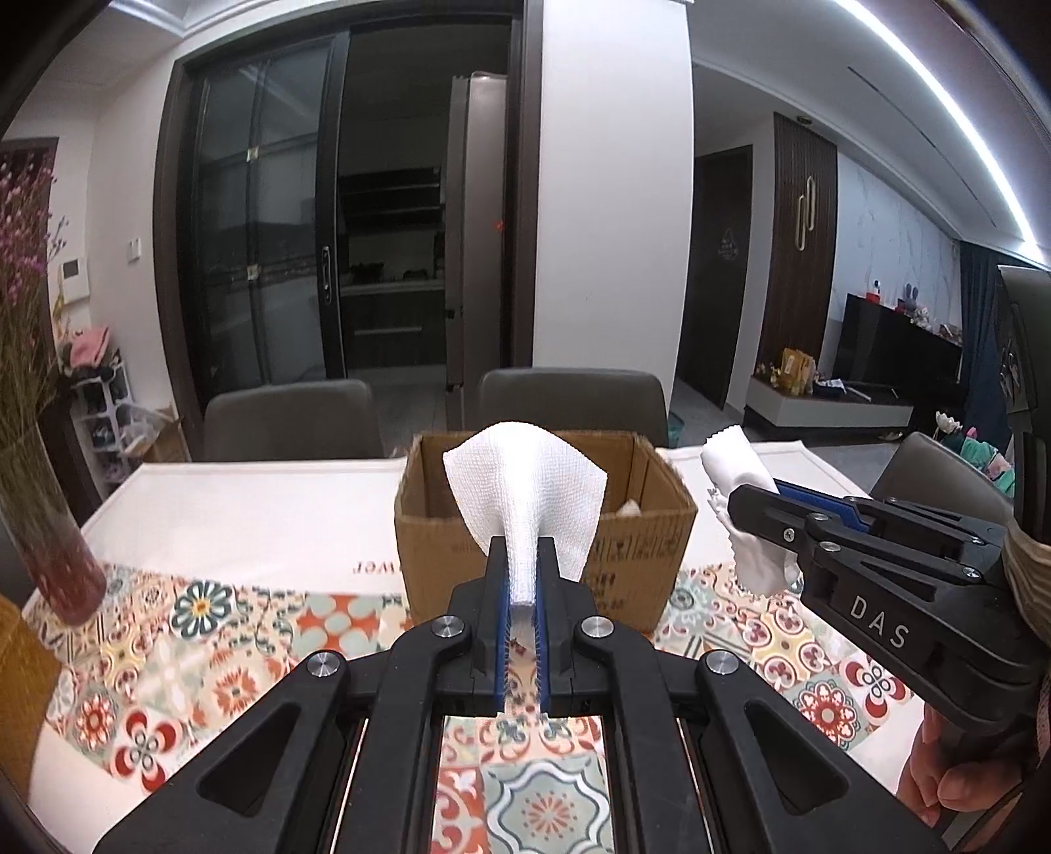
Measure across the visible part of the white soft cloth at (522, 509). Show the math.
Physical span ≈ 5.4 cm
Opposite edges: (473, 538), (597, 466)
Span in the image = sqrt((597 - 473)^2 + (538 - 466)^2) = 143 px
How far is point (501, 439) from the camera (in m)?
0.15
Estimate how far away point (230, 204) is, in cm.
106.6
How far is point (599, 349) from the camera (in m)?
1.46
